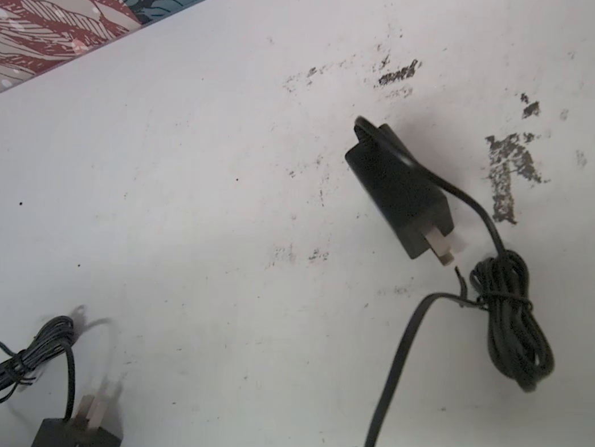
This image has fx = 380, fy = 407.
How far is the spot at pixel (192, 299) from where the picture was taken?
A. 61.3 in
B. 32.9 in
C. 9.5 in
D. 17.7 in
C
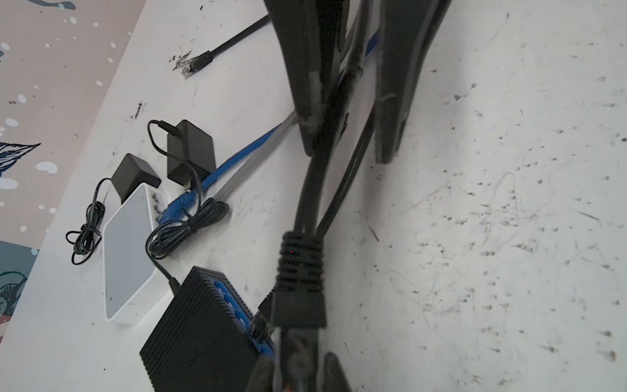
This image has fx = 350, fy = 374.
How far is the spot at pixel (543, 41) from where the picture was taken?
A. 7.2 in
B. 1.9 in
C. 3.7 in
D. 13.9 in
A
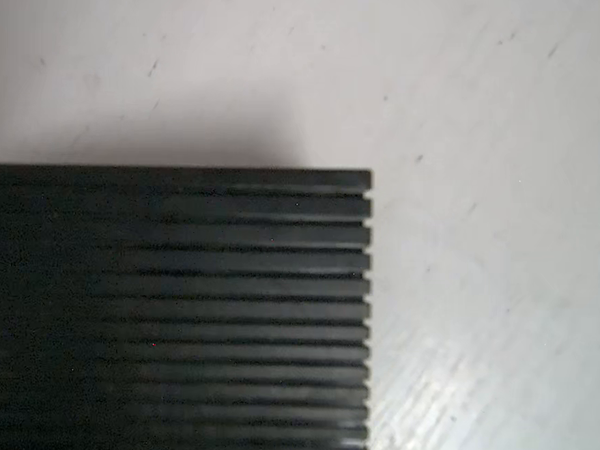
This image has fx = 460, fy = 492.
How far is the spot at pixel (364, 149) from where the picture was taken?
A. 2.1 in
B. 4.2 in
B
